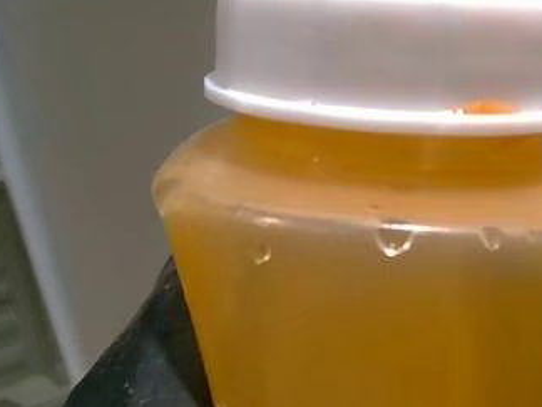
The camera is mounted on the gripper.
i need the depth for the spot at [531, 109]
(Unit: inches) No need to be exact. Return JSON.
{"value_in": 2}

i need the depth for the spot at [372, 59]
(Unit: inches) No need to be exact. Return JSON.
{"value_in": 2}

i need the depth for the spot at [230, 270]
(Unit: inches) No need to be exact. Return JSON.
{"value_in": 2}

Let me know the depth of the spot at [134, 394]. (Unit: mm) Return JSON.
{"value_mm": 60}

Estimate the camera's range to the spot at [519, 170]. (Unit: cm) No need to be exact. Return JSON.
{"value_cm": 6}

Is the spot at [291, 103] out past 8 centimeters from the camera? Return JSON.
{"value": false}

